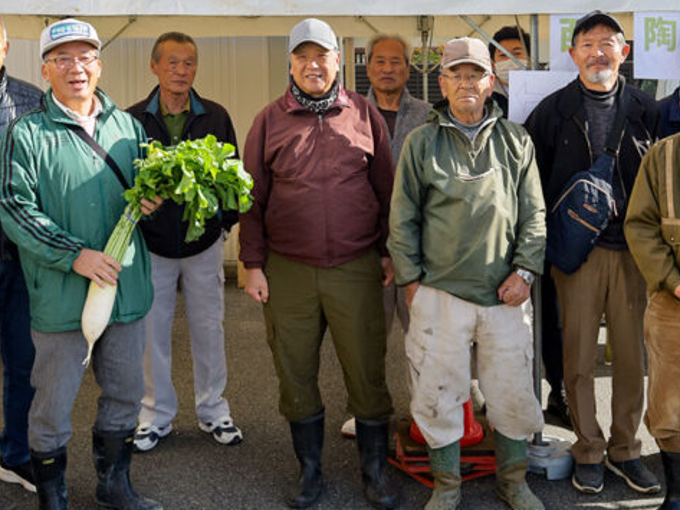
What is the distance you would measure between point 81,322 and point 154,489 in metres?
1.00

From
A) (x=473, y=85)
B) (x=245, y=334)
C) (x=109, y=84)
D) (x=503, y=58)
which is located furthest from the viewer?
(x=109, y=84)

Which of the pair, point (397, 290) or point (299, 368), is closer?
point (299, 368)

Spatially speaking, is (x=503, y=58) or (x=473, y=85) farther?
(x=503, y=58)

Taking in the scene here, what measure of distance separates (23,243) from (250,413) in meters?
2.02

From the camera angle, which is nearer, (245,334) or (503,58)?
(503,58)

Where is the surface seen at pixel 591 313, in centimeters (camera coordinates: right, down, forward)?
(109, 26, 363)

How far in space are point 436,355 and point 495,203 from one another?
664 mm

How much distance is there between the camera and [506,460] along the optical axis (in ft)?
11.8

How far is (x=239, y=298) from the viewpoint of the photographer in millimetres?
8133

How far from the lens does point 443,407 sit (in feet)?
11.5

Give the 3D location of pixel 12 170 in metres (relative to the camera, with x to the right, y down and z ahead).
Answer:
(-1.21, -0.32, 3.28)

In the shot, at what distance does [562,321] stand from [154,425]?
215 cm

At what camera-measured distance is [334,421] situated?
4744mm

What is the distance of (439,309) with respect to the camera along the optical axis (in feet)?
11.3

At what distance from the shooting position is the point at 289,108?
3583 mm

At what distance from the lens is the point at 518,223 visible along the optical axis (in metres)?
3.44

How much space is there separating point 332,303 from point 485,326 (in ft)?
2.12

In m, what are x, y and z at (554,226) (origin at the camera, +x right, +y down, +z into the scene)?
(0.92, -0.12, 3.58)

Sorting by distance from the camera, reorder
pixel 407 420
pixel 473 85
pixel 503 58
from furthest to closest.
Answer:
1. pixel 503 58
2. pixel 407 420
3. pixel 473 85

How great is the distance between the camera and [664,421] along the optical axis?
3.27m

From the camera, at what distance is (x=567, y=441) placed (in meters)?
3.99

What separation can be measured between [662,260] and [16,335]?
268cm
